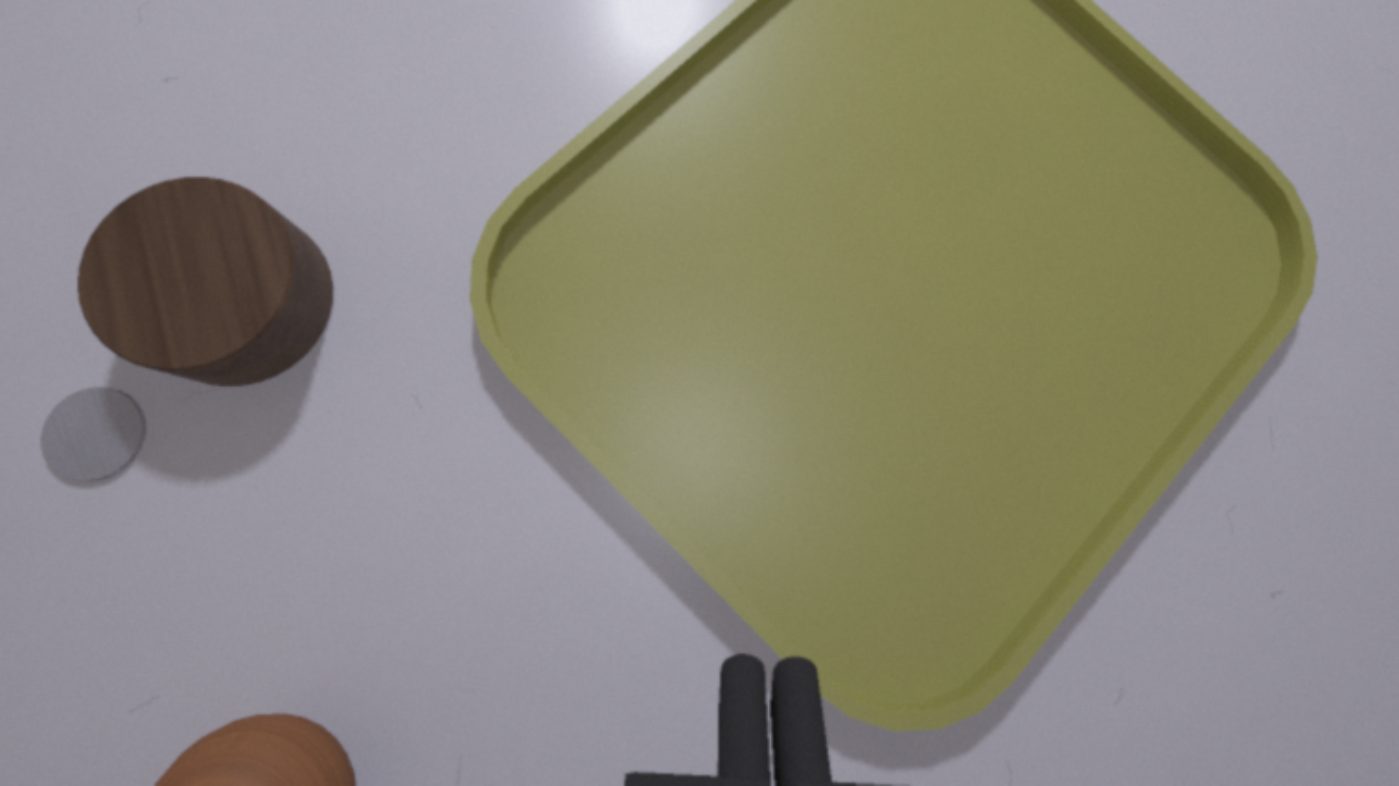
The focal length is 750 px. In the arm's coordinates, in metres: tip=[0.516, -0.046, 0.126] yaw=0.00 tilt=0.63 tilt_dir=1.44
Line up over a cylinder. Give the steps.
Cylinder: at (205, 284)
Going straight down, the gripper lands at: (706, 599)
Gap right in the image: about -0.130 m
Gap up in the image: about 0.072 m
Image right, in the arm's axes = (cos(yaw), sin(yaw)) = (cos(0.00), sin(0.00)) = (1.000, 0.000)
Image up, in the arm's axes = (-sin(yaw), cos(yaw)) = (0.000, 1.000)
Move = gap right * image right + gap up * image up = -0.130 * (1.000, 0.000) + 0.072 * (0.000, 1.000) = (-0.130, 0.072) m
New position = tip + move = (0.516, -0.046) + (-0.130, 0.072) = (0.386, 0.026) m
Length of the move = sqrt((-0.130)^2 + 0.072^2) = 0.149 m
Already lined up (within 0.02 m)? 0.149 >= 0.02, so no
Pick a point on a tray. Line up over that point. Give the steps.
Tray: at (897, 300)
Going straight down, the gripper lands at: (706, 599)
Gap right in the image: about 0.053 m
Gap up in the image: about 0.088 m
Image right, in the arm's axes = (cos(yaw), sin(yaw)) = (cos(0.00), sin(0.00)) = (1.000, 0.000)
Image up, in the arm's axes = (-sin(yaw), cos(yaw)) = (0.000, 1.000)
Move = gap right * image right + gap up * image up = 0.053 * (1.000, 0.000) + 0.088 * (0.000, 1.000) = (0.053, 0.088) m
New position = tip + move = (0.516, -0.046) + (0.053, 0.088) = (0.569, 0.042) m
Length of the move = sqrt(0.053^2 + 0.088^2) = 0.103 m
Already lined up (within 0.02 m)? 0.103 >= 0.02, so no
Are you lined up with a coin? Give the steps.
Coin: at (92, 433)
Going straight down, the gripper lands at: (706, 599)
Gap right in the image: about -0.165 m
Gap up in the image: about 0.036 m
Image right, in the arm's axes = (cos(yaw), sin(yaw)) = (cos(0.00), sin(0.00)) = (1.000, 0.000)
Image up, in the arm's axes = (-sin(yaw), cos(yaw)) = (0.000, 1.000)
Move = gap right * image right + gap up * image up = -0.165 * (1.000, 0.000) + 0.036 * (0.000, 1.000) = (-0.165, 0.036) m
New position = tip + move = (0.516, -0.046) + (-0.165, 0.036) = (0.351, -0.010) m
Length of the move = sqrt((-0.165)^2 + 0.036^2) = 0.169 m
Lined up (within 0.02 m)? 0.169 >= 0.02, so no
